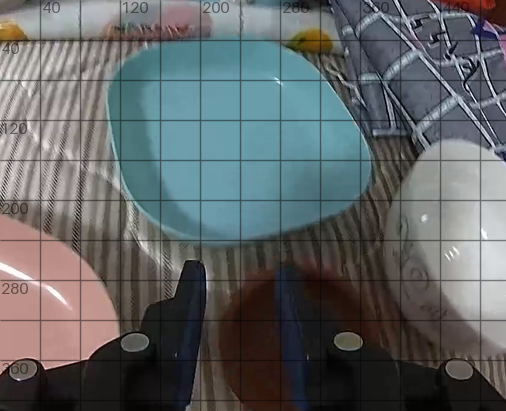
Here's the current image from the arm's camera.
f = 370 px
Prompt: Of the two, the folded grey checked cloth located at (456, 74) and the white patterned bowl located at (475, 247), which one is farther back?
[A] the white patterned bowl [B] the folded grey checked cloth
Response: [B] the folded grey checked cloth

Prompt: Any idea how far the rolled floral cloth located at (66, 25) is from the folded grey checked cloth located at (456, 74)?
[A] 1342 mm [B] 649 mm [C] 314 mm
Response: [C] 314 mm

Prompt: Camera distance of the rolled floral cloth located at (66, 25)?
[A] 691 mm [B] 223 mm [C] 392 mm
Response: [B] 223 mm

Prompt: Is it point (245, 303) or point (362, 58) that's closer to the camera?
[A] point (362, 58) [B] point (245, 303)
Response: [B] point (245, 303)

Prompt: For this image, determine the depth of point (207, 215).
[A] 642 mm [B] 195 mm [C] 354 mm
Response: [B] 195 mm

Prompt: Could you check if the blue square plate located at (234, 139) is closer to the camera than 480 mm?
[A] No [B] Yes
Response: [B] Yes

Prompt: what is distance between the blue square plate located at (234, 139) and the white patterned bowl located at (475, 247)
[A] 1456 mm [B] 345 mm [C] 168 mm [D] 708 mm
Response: [C] 168 mm

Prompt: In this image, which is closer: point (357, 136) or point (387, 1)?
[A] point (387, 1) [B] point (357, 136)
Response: [B] point (357, 136)

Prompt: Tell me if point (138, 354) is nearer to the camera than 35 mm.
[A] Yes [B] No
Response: [B] No

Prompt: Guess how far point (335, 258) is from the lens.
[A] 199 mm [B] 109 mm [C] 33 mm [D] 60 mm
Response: [A] 199 mm

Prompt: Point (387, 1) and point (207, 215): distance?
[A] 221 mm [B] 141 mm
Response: [A] 221 mm

